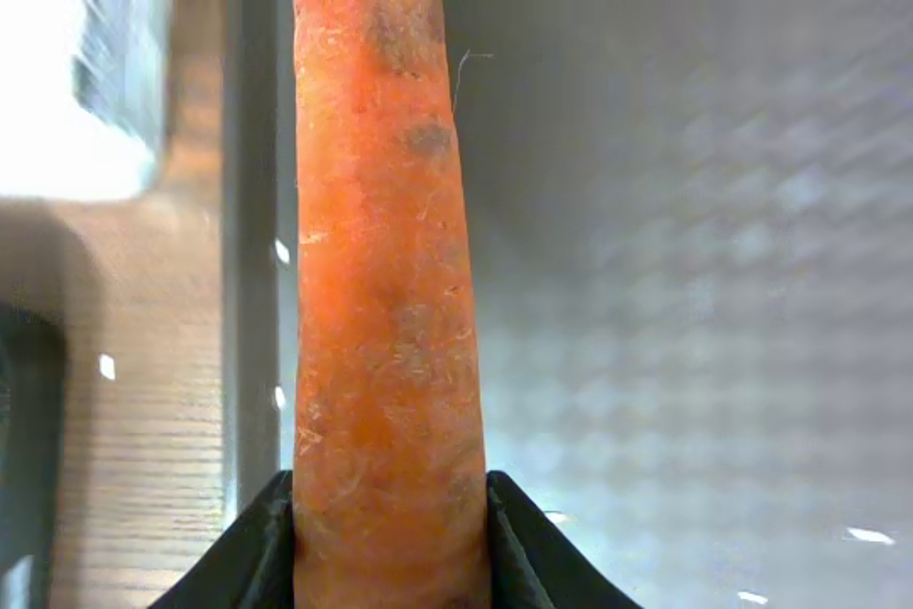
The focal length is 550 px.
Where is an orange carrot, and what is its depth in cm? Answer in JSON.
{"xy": [386, 288], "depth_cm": 8.6}
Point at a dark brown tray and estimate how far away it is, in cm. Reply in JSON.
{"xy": [694, 254], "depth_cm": 18.8}
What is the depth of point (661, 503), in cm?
18.9
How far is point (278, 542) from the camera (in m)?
0.07
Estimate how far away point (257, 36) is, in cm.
18.4
